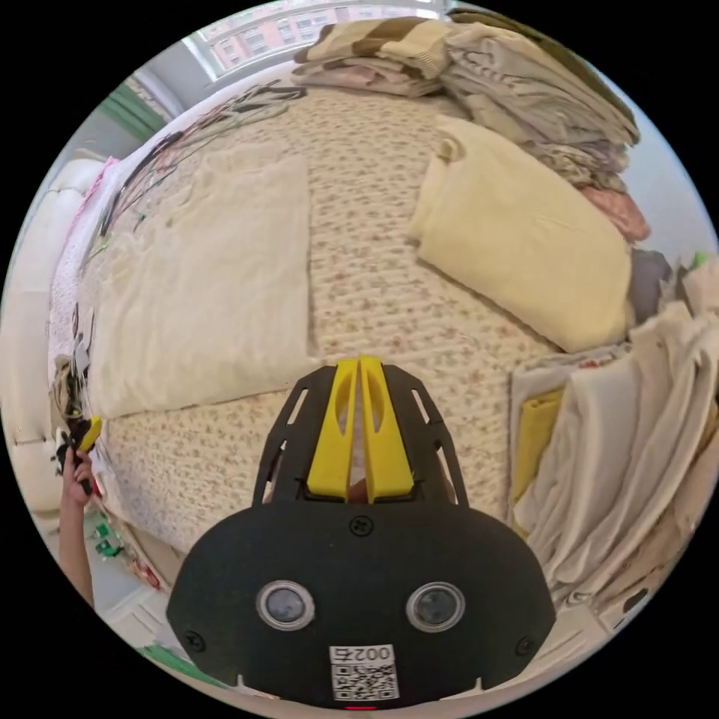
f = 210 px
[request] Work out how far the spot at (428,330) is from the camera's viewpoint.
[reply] Its depth is about 21.4 centimetres.
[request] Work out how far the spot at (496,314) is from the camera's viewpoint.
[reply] Its depth is about 20.7 centimetres.
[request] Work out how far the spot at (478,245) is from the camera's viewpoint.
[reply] Its depth is about 16.5 centimetres.
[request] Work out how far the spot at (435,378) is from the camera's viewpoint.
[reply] Its depth is about 21.2 centimetres.
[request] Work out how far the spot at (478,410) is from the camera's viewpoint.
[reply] Its depth is about 20.6 centimetres.
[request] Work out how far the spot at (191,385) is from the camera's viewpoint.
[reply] Its depth is about 24.0 centimetres.
